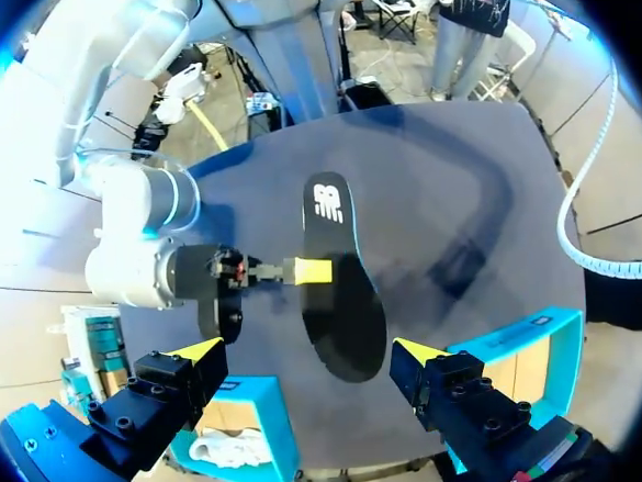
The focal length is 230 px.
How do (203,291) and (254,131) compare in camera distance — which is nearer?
(203,291)

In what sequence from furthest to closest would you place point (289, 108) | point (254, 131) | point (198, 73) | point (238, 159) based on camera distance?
1. point (198, 73)
2. point (254, 131)
3. point (289, 108)
4. point (238, 159)

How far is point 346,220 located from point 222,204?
45.6 centimetres

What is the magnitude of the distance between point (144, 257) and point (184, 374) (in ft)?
0.758

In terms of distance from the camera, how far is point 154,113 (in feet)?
5.512

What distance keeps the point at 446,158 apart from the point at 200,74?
7.540ft

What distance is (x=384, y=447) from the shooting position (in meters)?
0.407

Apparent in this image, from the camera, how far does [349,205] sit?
26.9 cm

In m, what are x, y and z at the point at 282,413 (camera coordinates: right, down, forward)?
(-0.089, 0.417, 0.445)

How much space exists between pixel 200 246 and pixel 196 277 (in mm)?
34

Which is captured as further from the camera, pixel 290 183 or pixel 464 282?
pixel 290 183

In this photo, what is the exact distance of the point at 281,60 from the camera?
614mm

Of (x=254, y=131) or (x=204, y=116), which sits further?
(x=204, y=116)

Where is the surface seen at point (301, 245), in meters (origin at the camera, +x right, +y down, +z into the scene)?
(-0.046, 0.010, 0.537)

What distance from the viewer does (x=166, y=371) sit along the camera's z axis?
5.7 cm

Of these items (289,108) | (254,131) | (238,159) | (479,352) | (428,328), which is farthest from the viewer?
(254,131)

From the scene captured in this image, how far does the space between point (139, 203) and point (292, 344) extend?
0.431 metres

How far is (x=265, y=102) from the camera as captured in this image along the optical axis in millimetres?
1113

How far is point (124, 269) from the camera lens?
0.214m

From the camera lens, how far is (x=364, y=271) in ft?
0.789

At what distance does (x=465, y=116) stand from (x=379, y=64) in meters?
1.468

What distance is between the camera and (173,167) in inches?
64.09

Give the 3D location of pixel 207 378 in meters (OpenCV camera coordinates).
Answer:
(-0.049, 0.059, 0.079)
